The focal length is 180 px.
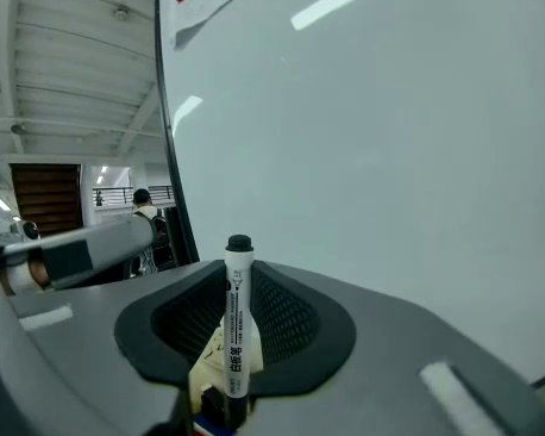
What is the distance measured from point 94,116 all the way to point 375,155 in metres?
2.857

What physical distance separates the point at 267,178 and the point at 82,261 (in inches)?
5.91

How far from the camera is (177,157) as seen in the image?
0.200 meters

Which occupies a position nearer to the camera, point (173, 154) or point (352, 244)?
point (352, 244)

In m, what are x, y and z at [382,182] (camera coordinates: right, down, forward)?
(0.075, -0.021, 0.114)

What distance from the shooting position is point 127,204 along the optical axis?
2.838 m

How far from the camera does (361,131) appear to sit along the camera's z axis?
0.113 meters

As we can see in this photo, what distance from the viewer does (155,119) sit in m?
1.967

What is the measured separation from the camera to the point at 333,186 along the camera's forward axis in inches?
5.11

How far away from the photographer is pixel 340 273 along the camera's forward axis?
13.9cm

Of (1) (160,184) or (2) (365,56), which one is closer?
(2) (365,56)

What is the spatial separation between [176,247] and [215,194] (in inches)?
3.69

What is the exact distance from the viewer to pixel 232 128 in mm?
158

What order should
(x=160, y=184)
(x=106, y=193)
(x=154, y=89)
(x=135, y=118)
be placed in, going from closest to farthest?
(x=154, y=89) → (x=135, y=118) → (x=106, y=193) → (x=160, y=184)

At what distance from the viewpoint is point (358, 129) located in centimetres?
11.3

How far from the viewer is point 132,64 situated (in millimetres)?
1020

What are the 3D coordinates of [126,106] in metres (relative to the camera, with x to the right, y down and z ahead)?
(-1.811, -1.334, 1.511)

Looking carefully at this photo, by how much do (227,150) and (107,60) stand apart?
2.076m

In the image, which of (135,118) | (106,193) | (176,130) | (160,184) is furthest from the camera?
(160,184)

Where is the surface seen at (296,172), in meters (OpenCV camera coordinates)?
(0.020, -0.036, 0.140)

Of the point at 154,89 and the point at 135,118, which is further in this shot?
the point at 135,118

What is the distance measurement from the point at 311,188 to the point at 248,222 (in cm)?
6.7

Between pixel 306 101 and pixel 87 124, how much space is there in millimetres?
2906
